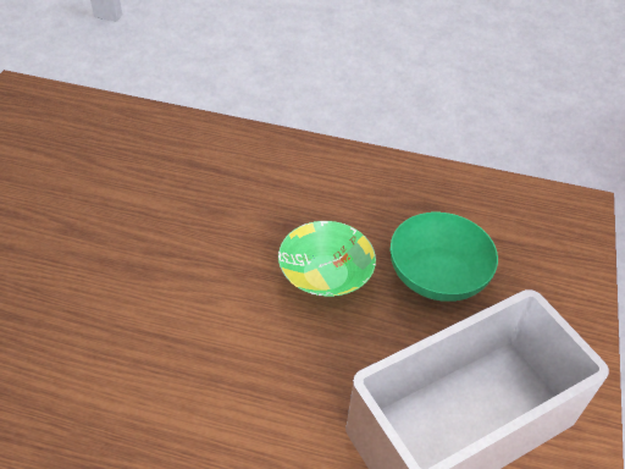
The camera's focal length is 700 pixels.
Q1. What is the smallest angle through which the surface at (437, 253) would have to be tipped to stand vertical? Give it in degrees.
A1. 89°

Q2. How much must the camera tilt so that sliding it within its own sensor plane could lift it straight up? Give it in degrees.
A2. 49°

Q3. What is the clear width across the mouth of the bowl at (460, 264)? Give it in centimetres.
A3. 10.2 centimeters

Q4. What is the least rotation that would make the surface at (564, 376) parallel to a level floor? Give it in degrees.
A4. 90°

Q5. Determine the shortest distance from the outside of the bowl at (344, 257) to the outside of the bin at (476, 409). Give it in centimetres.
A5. 10.0 centimeters

